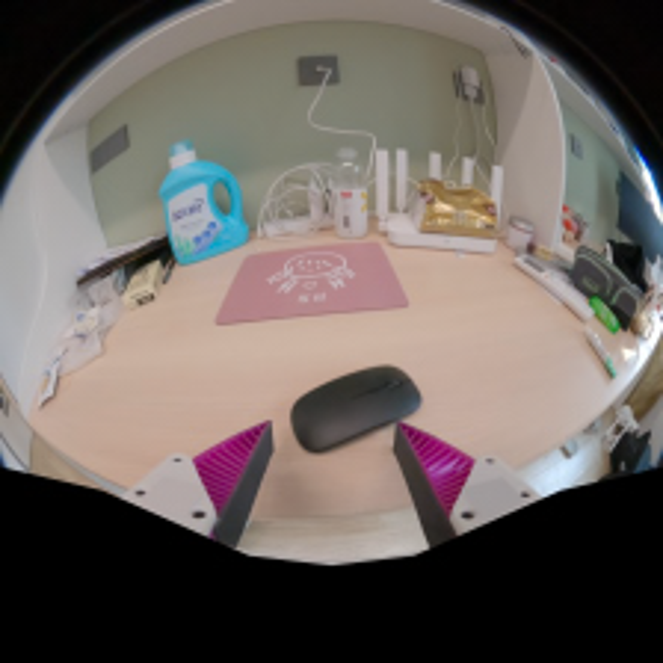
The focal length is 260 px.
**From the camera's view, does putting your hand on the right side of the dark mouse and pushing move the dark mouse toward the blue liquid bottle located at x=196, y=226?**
yes

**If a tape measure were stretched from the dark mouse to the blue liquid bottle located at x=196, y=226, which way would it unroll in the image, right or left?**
left

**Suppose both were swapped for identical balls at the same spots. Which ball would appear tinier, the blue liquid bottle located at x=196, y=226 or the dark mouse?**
the blue liquid bottle

